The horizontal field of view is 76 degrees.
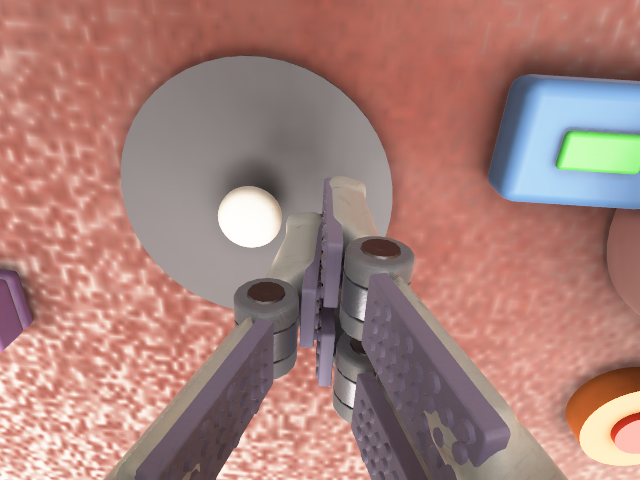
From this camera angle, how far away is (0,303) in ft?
0.65

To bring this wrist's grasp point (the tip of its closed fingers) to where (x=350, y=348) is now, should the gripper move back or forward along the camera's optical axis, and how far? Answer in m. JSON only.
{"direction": "back", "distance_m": 0.033}

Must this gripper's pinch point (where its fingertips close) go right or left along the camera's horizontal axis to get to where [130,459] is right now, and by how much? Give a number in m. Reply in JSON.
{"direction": "left", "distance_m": 0.027}

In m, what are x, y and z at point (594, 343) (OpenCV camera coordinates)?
(0.145, 0.055, 0.218)

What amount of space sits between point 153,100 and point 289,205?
0.07m

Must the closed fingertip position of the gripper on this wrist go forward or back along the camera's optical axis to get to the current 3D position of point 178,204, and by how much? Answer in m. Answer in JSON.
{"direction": "forward", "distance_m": 0.054}

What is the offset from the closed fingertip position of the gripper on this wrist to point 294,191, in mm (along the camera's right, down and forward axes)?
(-12, -27, 49)

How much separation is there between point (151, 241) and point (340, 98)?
4.28 inches

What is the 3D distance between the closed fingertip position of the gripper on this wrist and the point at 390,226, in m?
0.07

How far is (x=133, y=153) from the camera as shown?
17.4 centimetres

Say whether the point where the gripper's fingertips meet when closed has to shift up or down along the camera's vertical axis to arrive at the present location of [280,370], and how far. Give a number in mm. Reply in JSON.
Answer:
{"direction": "down", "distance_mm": 25}

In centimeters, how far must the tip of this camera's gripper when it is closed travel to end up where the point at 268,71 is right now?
7.8

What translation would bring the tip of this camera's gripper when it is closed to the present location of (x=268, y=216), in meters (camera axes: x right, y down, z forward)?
(-0.021, -0.015, 0.033)

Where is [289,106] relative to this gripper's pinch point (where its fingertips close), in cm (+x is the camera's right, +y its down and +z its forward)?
(-1.3, -5.9, 3.3)

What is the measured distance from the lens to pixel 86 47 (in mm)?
161

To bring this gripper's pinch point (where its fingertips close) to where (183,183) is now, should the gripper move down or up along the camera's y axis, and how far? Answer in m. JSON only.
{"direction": "up", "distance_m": 0.031}

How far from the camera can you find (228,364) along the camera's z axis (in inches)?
2.93

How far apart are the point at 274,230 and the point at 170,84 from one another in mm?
70

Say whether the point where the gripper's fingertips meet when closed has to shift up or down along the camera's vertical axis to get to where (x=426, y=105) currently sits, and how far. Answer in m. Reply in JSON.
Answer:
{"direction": "up", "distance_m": 0.060}

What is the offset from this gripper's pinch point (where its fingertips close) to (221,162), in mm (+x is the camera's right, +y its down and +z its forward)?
(-43, -39, 44)
